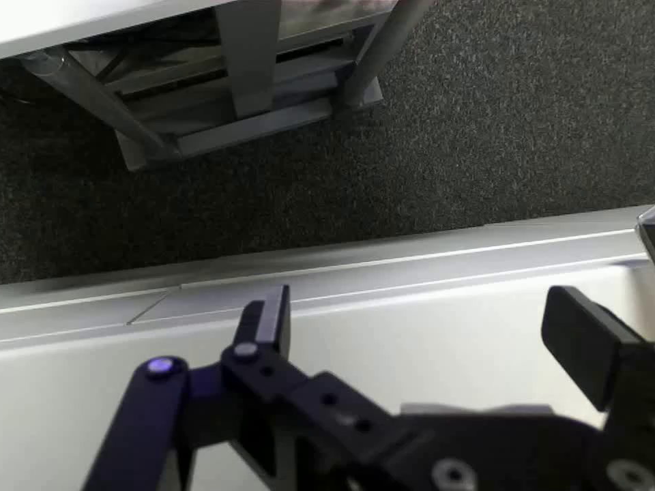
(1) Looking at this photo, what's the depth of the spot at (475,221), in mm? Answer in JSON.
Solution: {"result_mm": 1234}
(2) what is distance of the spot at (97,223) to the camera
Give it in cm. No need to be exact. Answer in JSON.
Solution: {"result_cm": 108}
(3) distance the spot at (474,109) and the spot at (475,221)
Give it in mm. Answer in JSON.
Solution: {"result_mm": 292}
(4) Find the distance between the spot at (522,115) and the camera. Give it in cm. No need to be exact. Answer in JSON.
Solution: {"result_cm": 124}
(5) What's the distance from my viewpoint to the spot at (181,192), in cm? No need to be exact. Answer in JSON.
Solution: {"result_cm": 111}
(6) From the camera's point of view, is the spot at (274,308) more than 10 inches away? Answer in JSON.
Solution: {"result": false}
